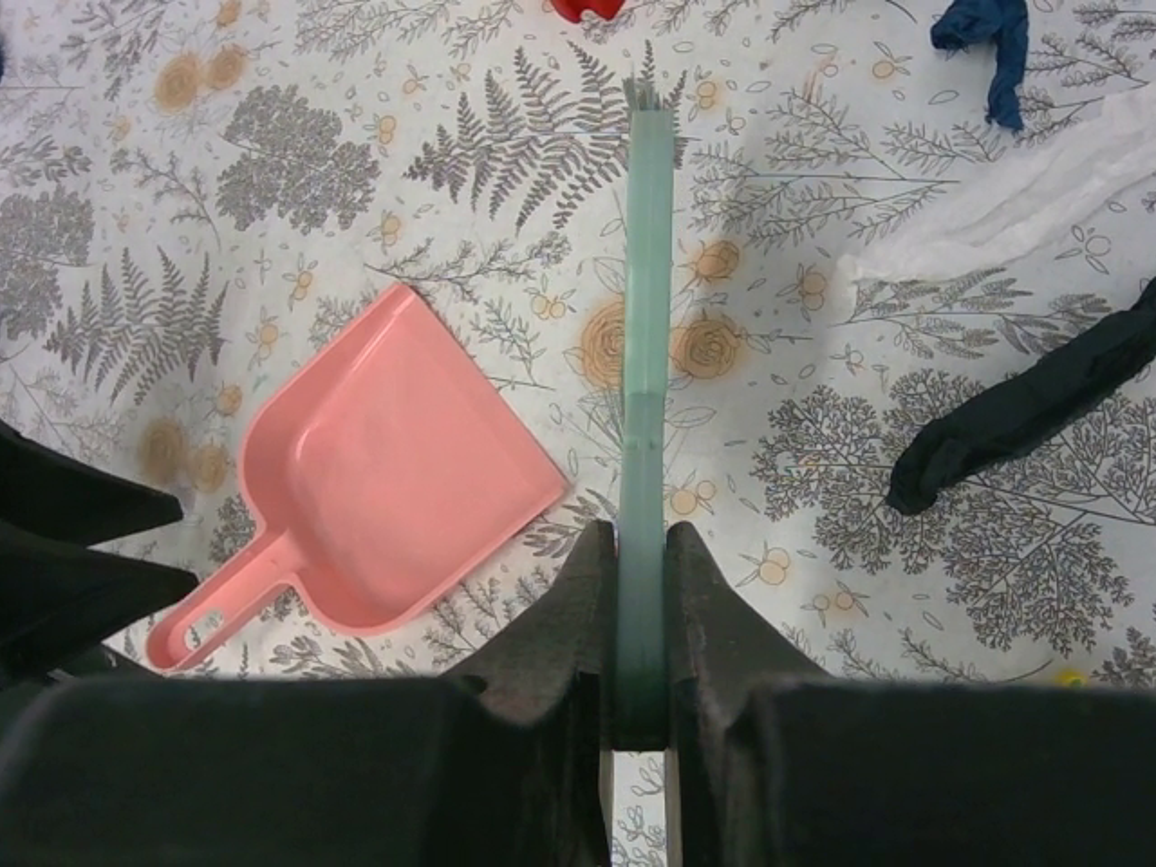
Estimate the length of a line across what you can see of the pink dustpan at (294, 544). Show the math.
Actual size ≈ 21.2 cm
Edge pixels: (154, 663), (488, 381)
Size in pixels = √((488 − 154)² + (663 − 381)²) = 437 px
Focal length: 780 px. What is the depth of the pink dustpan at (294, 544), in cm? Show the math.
Depth = focal length × actual size / size in pixels = 780 × 21.2 / 437 = 37.8 cm
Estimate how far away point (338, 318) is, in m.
0.416
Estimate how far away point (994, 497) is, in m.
0.291
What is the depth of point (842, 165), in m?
0.331
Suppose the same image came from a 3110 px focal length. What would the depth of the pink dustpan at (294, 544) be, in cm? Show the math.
Depth = focal length × actual size / size in pixels = 3110 × 21.2 / 437 = 150.9 cm
